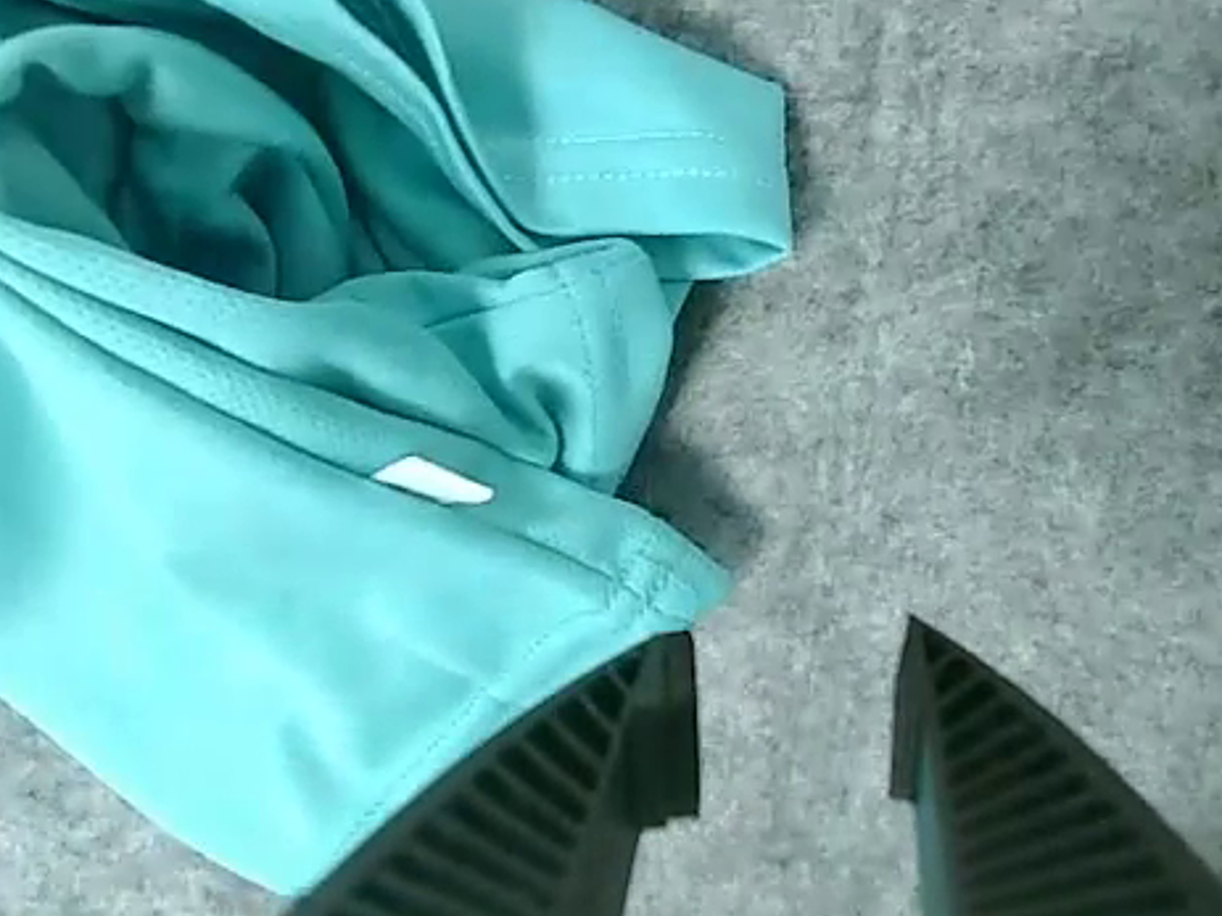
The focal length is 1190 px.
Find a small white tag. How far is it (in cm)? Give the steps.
Location: (410, 473)
Endpoints: (385, 464), (490, 499)
Apparent span = sqrt((490 - 385)^2 + (499 - 464)^2) = 111 px
Physical span ≈ 1.7 cm
Depth = focal length * physical span / apparent span = 1190 * 1.7 / 111 = 18.2 cm
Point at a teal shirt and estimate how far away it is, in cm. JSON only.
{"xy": [299, 209], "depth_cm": 19.7}
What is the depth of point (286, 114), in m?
0.18
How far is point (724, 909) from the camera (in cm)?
24.3
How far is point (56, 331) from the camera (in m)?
0.16
